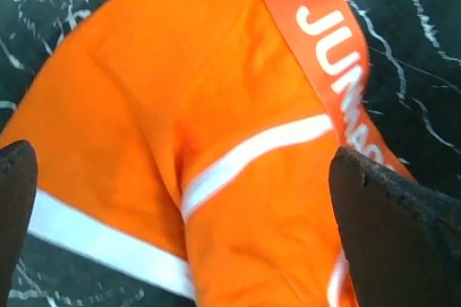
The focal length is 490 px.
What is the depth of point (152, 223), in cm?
21.8
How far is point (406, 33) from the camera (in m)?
0.257
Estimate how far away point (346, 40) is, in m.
0.210
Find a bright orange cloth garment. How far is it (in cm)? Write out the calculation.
Pixel: (182, 121)
Endpoints: (40, 236), (363, 112)
Span in the image = √((363 − 40)² + (236 − 112)²) = 346 px
Real span ≈ 15.7 cm
Distance = focal length × real span / span in the image = 490 × 15.7 / 346 = 22.2 cm
